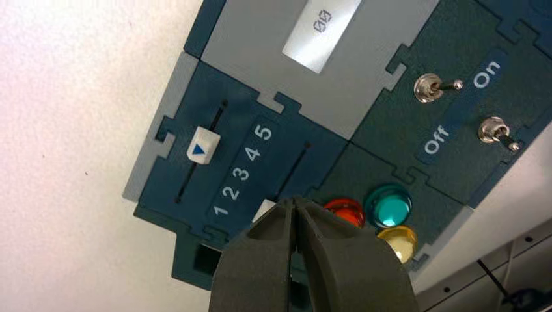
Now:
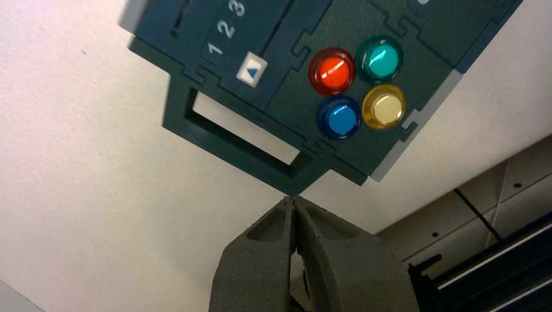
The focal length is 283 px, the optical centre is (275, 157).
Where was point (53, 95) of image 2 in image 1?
[58, 213]
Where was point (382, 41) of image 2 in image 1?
[390, 191]
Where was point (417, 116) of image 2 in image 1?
[429, 249]
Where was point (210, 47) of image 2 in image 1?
[216, 209]
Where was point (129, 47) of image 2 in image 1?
[134, 215]
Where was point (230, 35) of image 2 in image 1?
[234, 197]
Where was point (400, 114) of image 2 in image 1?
[411, 250]
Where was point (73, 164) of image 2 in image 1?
[82, 273]
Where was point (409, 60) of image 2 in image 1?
[419, 202]
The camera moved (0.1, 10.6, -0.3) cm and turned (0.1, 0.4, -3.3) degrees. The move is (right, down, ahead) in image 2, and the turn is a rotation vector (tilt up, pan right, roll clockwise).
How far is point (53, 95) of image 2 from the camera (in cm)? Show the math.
Same point in image 1: (58, 213)
Lens distortion: small
Corrected for the turn = (58, 213) rotated by (-0.1, -0.4, 3.3) degrees = (52, 201)
Disparity in y = 201 − 95 = 106 px
Pixels from centre = 201 − 157 = 44 px
Depth = (focal length × move down − pixels from centre × move ahead) ÷ disparity = (283 × 10.6 − 44 × (-0.3)) ÷ 106 = (2999.8 − (-13.2)) ÷ 106 = 3013 ÷ 106 = 28.4 cm
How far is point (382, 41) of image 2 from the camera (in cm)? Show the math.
Same point in image 1: (390, 191)
Lens distortion: small
Corrected for the turn = (390, 191) rotated by (-0.1, -0.4, 3.3) degrees = (386, 198)
Disparity in y = 198 − 41 = 157 px
Pixels from centre = 198 − 157 = 41 px
Depth = (focal length × move down − pixels from centre × move ahead) ÷ disparity = (283 × 10.6 − 41 × (-0.3)) ÷ 157 = (2999.8 − (-12.3)) ÷ 157 = 3012.1 ÷ 157 = 19.2 cm
